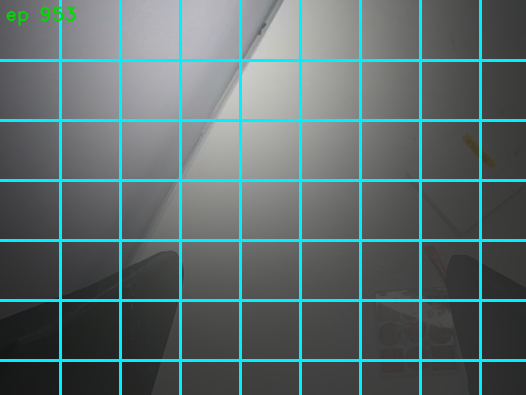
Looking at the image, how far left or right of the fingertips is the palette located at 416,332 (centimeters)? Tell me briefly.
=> Maybe 7.7 cm to the right.
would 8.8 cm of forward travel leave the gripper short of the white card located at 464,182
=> Yes
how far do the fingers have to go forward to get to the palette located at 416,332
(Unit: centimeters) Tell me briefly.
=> 8.0 cm along the approach axis.
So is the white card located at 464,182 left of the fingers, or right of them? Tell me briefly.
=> I'd say right.
